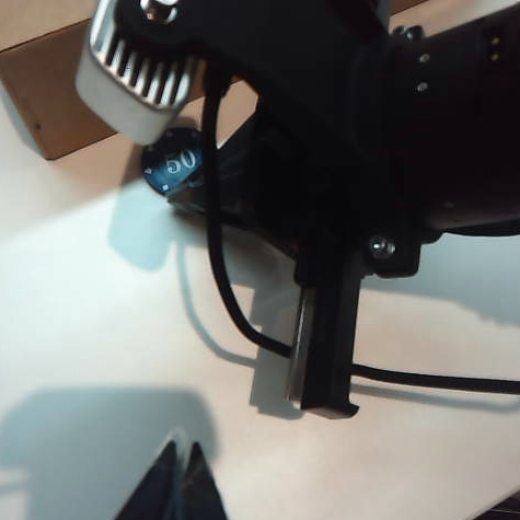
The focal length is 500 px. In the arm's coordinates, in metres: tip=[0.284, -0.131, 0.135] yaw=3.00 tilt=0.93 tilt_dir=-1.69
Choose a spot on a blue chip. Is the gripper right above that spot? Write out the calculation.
Blue chip: pixel (170, 159)
Spot straight below the gripper: (210, 477)
Error right in the picture ≈ -0.024 m
Error up in the picture ≈ 0.140 m
Picture right, in the arm's axes = (cos(yaw), sin(yaw)) = (cos(3.00), sin(3.00)) = (-0.990, 0.141)
Picture up, in the arm's axes = (-sin(yaw), cos(yaw)) = (-0.141, -0.990)
Move = error right × picture right + error up × picture up = -0.024 × (-0.990, 0.141) + 0.140 × (-0.141, -0.990) = (0.004, -0.142) m
Target = tip + move = (0.284, -0.131) + (0.004, -0.142) = (0.288, -0.273) m
Length of the move = √(0.004² + (-0.142)²) = 0.142 m
Lined up (within 0.02 m)? 0.142 ≥ 0.02, so no
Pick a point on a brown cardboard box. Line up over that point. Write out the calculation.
Brown cardboard box: pixel (31, 38)
Spot straight below the gripper: (210, 477)
Error right in the picture ≈ -0.067 m
Error up in the picture ≈ 0.143 m
Picture right, in the arm's axes = (cos(yaw), sin(yaw)) = (cos(3.00), sin(3.00)) = (-0.990, 0.141)
Picture up, in the arm's axes = (-sin(yaw), cos(yaw)) = (-0.141, -0.990)
Move = error right × picture right + error up × picture up = -0.067 × (-0.990, 0.141) + 0.143 × (-0.141, -0.990) = (0.046, -0.151) m
Target = tip + move = (0.284, -0.131) + (0.046, -0.151) = (0.330, -0.282) m
Length of the move = √(0.046² + (-0.151)²) = 0.158 m
Lined up before the move (within 0.02 m)? 0.158 ≥ 0.02, so no
